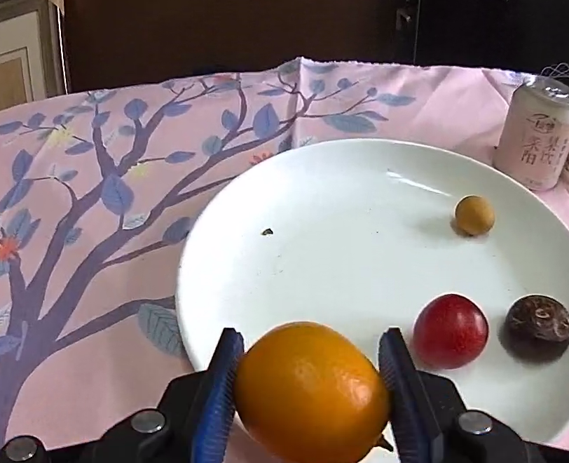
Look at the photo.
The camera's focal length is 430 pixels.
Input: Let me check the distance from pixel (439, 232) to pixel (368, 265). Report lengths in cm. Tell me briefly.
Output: Around 6.2 centimeters.
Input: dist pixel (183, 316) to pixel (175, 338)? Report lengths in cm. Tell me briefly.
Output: 3.7 centimeters or so.
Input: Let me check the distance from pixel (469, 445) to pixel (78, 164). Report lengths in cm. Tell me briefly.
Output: They're about 39.1 centimeters apart.
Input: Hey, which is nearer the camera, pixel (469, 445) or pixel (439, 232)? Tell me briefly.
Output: Pixel (469, 445) is the nearer one.
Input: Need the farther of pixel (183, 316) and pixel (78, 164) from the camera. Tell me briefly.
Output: I think pixel (78, 164).
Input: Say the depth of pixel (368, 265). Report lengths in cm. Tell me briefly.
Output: Approximately 27.8 centimeters.
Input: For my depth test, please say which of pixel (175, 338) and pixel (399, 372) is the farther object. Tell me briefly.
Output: Pixel (175, 338), I'd say.
